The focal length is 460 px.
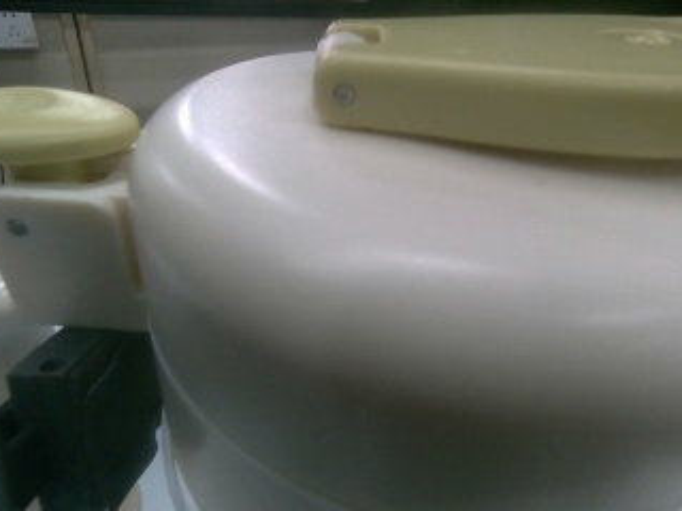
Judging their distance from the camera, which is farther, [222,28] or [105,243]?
[222,28]

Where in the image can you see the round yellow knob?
[35,126]

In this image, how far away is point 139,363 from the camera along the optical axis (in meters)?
0.073

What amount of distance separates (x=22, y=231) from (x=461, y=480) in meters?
0.069

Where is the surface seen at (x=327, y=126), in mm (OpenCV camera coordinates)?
(-2, -19, 67)

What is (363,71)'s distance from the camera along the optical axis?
6.1cm

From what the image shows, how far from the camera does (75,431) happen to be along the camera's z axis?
62 millimetres

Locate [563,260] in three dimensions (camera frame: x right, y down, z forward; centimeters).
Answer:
(2.4, 0.1, 4.8)

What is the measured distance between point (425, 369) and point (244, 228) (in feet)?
0.082

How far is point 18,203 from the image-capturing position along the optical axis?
6.6 cm

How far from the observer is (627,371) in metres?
0.045

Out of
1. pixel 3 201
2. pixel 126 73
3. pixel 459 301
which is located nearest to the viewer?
pixel 459 301

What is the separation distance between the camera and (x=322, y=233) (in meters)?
0.050

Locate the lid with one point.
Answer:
[452,297]

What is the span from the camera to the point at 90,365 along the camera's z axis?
0.209 feet

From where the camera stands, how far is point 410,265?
0.156 feet

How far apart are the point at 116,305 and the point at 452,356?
5.2 centimetres

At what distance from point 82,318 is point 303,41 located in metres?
1.567

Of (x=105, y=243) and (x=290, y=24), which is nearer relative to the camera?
(x=105, y=243)
